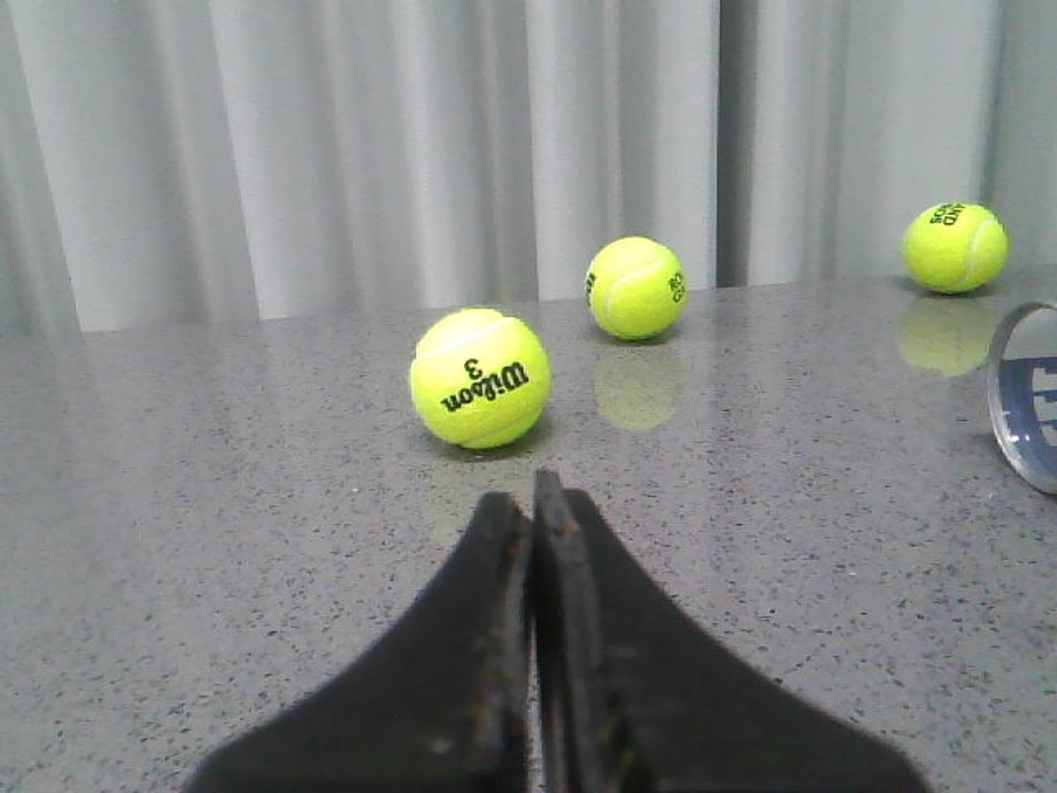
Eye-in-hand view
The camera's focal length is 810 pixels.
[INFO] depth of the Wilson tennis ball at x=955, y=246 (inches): 22.5
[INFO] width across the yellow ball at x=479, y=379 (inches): 2.6
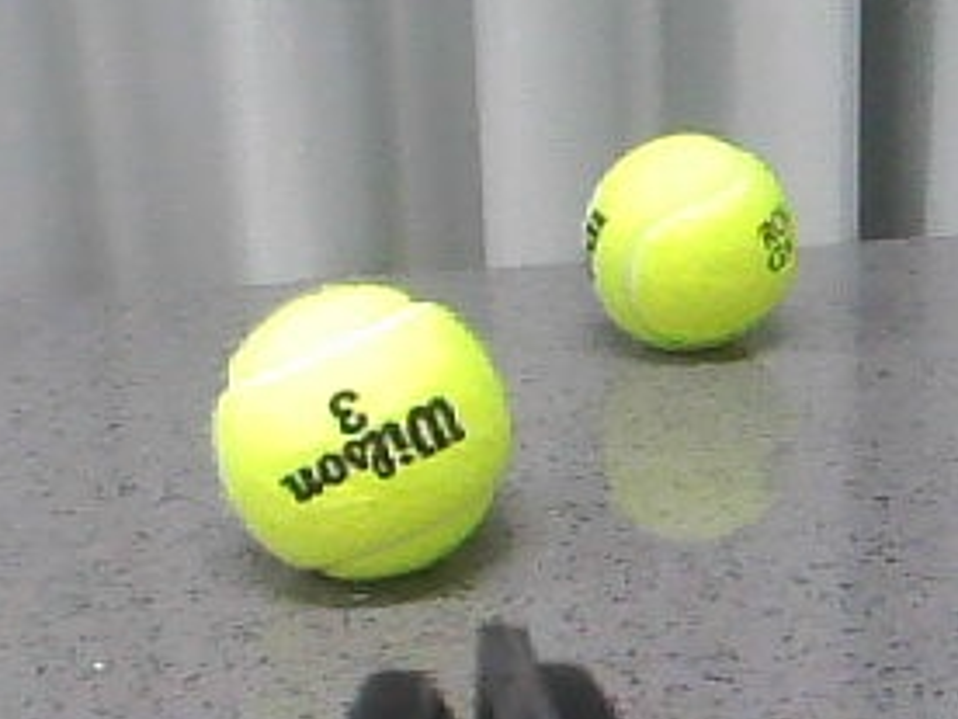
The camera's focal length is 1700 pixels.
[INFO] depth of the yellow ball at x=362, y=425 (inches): 14.5
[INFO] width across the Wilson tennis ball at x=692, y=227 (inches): 2.5
